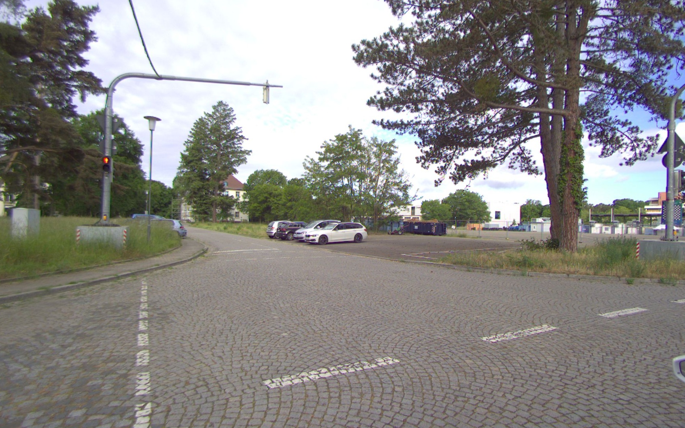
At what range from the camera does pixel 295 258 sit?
1327cm

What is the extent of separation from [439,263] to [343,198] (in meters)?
20.1

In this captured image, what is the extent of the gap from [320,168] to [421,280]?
27.1m

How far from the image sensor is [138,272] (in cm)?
1010

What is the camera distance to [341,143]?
35.3m

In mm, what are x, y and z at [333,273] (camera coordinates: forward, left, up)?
(10002, 241, -1593)

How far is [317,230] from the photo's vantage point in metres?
23.8

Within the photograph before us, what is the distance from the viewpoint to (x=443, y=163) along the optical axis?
2124cm

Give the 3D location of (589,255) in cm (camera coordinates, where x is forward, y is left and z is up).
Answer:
(1278, -885, -141)

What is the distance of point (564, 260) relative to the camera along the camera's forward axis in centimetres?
1244

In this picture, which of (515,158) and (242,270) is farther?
(515,158)

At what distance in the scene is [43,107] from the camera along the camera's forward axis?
21914mm

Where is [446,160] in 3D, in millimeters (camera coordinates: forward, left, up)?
(21055, -6087, 3003)

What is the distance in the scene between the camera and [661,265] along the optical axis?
36.3 feet

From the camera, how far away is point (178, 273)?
9.68 m

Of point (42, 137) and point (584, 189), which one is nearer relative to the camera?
point (584, 189)

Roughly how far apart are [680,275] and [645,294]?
4175 millimetres

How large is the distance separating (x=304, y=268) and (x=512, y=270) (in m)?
6.61

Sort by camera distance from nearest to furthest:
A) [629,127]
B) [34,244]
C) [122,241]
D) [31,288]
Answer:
[31,288]
[34,244]
[122,241]
[629,127]

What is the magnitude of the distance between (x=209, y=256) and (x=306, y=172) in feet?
64.7

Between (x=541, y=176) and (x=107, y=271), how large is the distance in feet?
56.6

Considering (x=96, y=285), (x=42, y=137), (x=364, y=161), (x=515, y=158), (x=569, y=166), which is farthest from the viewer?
(x=364, y=161)

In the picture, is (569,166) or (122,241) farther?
(569,166)
